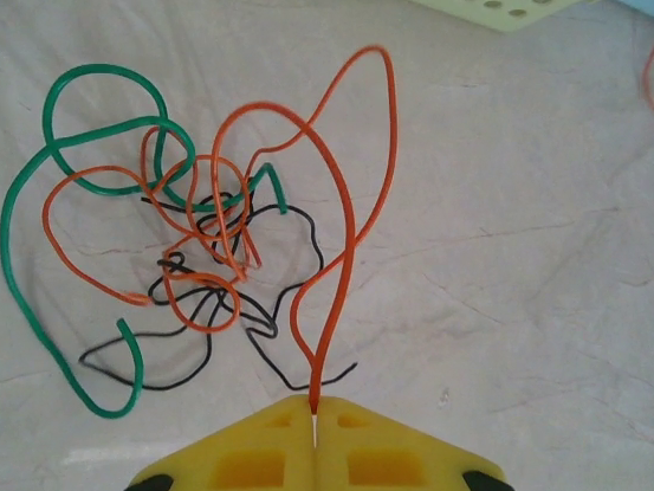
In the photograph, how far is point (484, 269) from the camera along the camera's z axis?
10.01 inches

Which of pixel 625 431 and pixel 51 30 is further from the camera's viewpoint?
pixel 625 431

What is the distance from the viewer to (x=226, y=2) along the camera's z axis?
201 millimetres

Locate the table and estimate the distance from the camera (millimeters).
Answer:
[531, 318], 267 millimeters

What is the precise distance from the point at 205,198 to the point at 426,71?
12.9cm

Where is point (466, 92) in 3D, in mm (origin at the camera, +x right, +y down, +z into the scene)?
(73, -80, 246)

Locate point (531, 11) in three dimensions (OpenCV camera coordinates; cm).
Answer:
(9.7, -11.2, 22.3)

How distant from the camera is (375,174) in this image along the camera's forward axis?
0.23m

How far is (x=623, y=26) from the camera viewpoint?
284 mm

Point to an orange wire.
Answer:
[349, 215]

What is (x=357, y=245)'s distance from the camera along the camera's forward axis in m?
0.22

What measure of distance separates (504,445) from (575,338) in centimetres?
7.6

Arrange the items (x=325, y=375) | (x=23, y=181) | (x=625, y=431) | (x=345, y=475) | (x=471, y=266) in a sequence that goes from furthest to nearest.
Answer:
(x=625, y=431)
(x=471, y=266)
(x=325, y=375)
(x=23, y=181)
(x=345, y=475)

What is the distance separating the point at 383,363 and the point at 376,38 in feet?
0.53

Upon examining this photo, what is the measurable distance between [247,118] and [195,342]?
102mm

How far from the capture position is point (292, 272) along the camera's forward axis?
0.709ft

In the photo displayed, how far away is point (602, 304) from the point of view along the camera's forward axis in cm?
28.6

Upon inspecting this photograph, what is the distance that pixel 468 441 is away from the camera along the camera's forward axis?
0.26 metres

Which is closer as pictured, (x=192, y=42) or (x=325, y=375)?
(x=192, y=42)
